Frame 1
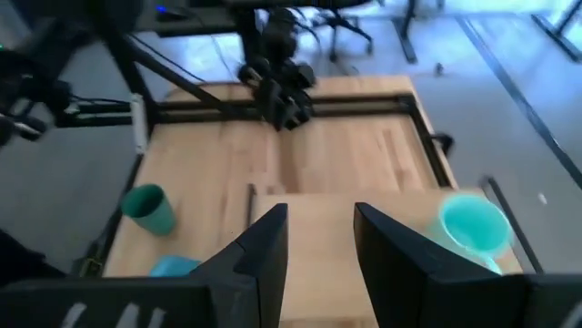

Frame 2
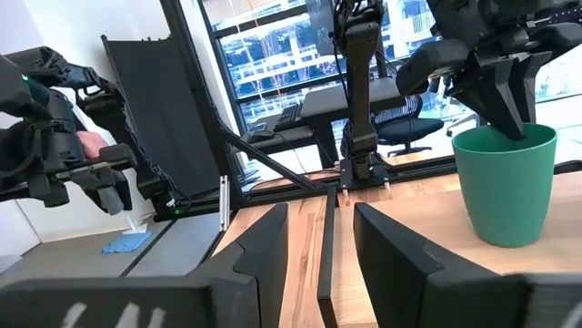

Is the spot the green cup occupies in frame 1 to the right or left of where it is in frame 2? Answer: Left.
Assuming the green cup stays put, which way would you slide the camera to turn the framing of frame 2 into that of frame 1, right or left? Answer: Right.
